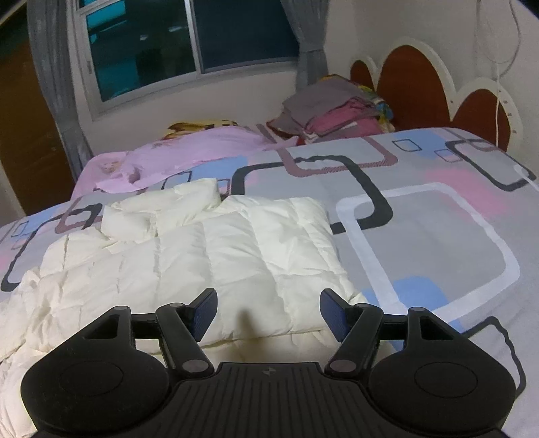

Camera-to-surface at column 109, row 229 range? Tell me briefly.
345 millimetres or so.
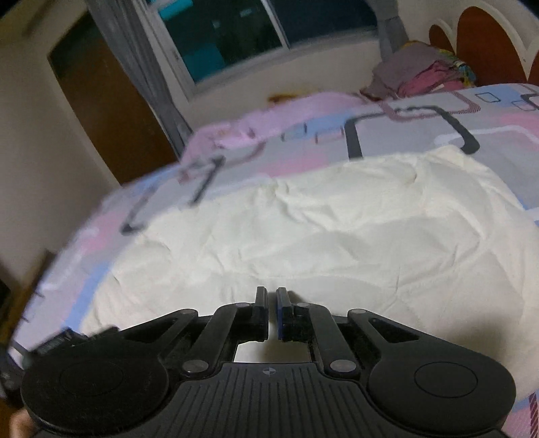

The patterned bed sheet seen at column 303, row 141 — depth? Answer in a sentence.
I'd estimate 549 millimetres.
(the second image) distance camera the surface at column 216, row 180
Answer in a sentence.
The surface at column 216, row 180 sits about 571 millimetres away.
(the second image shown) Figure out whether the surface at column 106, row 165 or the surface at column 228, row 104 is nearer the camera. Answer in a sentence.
It looks like the surface at column 228, row 104 is nearer.
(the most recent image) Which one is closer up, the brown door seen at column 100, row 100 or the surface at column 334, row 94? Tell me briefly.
Looks like the surface at column 334, row 94.
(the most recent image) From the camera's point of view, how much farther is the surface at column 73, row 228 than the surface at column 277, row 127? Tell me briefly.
About 1072 millimetres.
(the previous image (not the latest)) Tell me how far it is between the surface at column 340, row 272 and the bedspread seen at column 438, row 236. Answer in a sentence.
It comes to 182 millimetres.
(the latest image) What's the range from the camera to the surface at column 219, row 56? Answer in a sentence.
The depth is 1586 millimetres.
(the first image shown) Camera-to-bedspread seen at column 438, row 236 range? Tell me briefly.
Roughly 299 millimetres from the viewpoint.
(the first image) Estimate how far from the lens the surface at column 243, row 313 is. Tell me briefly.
Maybe 219 millimetres.
